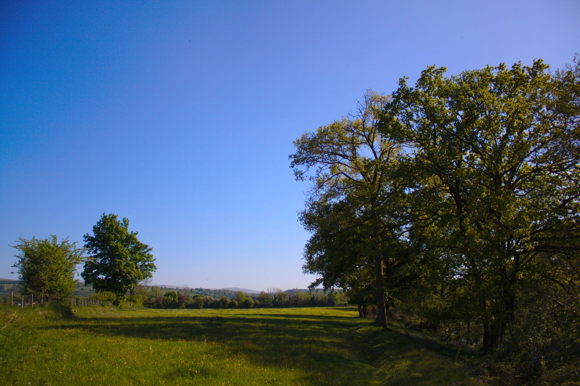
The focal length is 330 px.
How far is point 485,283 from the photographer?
15.7 metres

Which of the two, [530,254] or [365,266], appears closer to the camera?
[530,254]

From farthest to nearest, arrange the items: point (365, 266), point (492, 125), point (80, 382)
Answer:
point (365, 266)
point (492, 125)
point (80, 382)

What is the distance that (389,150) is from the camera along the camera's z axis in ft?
94.4

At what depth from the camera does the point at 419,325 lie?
29250mm

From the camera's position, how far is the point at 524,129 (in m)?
17.1

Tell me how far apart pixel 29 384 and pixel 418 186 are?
20010 mm

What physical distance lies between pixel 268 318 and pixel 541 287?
95.0 ft

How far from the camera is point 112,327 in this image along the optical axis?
20.9m

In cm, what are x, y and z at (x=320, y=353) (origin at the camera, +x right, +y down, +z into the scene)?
(146, 766, 1570)

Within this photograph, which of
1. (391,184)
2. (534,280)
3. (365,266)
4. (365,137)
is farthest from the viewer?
(365,266)

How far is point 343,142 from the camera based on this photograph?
29969 mm

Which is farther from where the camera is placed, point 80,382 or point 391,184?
point 391,184

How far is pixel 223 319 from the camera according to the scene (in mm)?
32344

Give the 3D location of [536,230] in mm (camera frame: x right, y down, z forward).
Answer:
(11717, 1776, 15664)

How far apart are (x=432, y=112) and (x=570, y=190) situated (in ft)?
24.9

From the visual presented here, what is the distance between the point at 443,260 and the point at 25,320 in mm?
24027

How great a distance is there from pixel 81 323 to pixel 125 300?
34.9 meters

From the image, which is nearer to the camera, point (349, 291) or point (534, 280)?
point (534, 280)

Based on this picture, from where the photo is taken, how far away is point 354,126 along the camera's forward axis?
29.7 m

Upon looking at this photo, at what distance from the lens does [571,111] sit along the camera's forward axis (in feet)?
44.7

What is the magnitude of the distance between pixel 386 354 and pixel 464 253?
6549mm

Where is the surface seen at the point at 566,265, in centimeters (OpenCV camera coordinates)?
(1168, 306, 1389)
